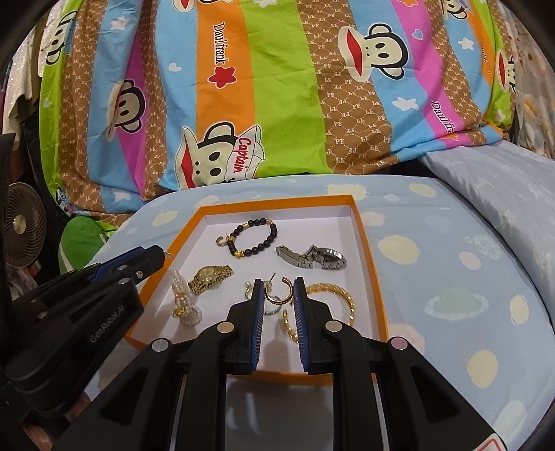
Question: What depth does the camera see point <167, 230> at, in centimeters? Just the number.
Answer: 30.7

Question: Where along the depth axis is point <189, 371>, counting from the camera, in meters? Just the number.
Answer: 0.054

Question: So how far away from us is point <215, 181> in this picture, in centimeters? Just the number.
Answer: 43.4

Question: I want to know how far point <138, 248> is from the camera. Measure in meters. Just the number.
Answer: 0.148

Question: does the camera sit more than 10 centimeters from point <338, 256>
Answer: yes

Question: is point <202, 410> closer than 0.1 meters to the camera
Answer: yes

